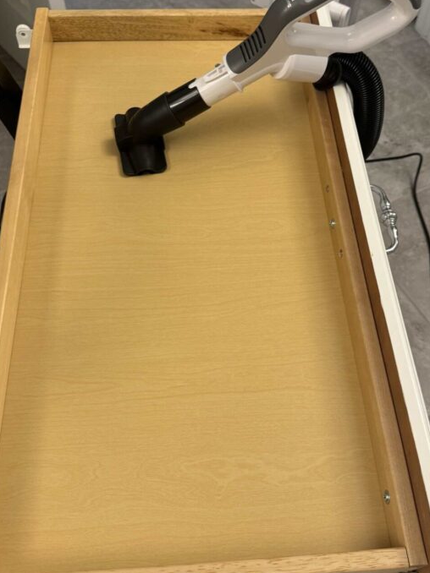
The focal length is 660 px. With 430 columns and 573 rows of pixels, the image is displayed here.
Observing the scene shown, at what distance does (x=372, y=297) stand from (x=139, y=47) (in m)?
0.58

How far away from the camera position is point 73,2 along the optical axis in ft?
7.06

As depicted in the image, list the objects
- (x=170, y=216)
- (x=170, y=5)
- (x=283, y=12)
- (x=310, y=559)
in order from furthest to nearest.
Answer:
(x=170, y=5), (x=170, y=216), (x=283, y=12), (x=310, y=559)

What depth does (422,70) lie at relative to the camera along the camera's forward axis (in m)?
1.99

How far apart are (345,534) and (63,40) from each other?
0.83m

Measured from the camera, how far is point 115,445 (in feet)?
2.38

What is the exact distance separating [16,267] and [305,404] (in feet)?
1.25

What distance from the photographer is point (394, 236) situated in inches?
40.9

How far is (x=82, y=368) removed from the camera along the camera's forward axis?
2.53 feet

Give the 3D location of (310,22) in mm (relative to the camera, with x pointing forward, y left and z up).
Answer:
(1010, -149, 415)

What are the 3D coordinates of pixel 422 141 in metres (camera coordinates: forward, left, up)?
(1.84, -0.59, 0.41)

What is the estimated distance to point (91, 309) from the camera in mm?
812

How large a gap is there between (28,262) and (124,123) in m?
0.25

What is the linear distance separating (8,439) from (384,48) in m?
1.78

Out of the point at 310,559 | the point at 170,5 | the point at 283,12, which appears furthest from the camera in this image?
the point at 170,5

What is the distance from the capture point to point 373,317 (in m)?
0.76

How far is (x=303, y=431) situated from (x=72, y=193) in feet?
1.47

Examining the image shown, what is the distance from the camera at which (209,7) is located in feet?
7.05

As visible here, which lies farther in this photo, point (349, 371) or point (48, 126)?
point (48, 126)

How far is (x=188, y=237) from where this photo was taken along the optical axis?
0.87 meters

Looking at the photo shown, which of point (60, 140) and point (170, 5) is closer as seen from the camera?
point (60, 140)

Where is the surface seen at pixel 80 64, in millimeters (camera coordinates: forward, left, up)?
(1024, 210, 348)

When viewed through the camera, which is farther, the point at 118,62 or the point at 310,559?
the point at 118,62
